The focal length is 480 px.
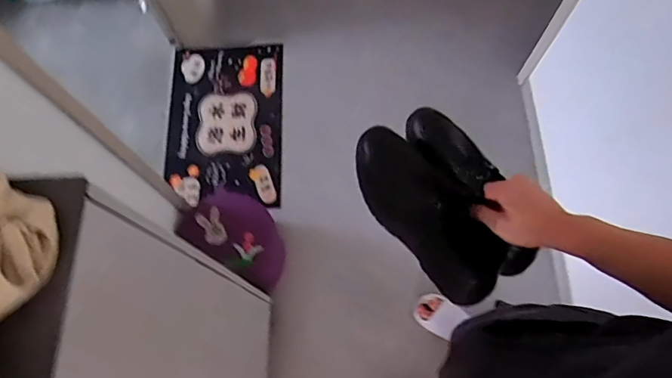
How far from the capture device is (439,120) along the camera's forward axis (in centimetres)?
74.3

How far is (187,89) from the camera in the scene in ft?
6.188

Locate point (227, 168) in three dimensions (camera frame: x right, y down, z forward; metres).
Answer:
(-0.393, -0.073, 1.728)

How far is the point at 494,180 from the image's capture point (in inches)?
25.09

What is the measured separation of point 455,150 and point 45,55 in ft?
7.112

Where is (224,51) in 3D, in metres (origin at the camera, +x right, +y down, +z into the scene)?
(-0.439, -0.543, 1.880)

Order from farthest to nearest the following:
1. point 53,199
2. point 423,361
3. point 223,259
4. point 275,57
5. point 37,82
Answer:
1. point 275,57
2. point 423,361
3. point 223,259
4. point 37,82
5. point 53,199

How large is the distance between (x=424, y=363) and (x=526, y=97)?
46.80 inches

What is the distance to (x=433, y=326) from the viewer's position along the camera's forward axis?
4.941ft

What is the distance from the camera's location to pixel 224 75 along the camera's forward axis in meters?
1.883

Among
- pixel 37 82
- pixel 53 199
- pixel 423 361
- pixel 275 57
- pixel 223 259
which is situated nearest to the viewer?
pixel 53 199

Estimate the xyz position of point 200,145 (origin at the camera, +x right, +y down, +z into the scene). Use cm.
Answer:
(-51.0, -16.3, 179.4)

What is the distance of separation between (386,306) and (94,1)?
5.974 feet

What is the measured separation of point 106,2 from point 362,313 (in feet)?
5.759

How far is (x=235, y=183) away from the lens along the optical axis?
1696 mm

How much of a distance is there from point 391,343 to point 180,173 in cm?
97.2

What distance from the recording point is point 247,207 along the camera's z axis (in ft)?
4.677

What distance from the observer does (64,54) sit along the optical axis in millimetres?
2206

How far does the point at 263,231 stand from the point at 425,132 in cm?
85.2

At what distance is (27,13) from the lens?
2.054m

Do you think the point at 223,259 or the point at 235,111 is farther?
the point at 235,111

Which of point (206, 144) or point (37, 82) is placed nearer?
point (37, 82)

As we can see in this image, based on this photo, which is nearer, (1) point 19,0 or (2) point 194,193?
(2) point 194,193
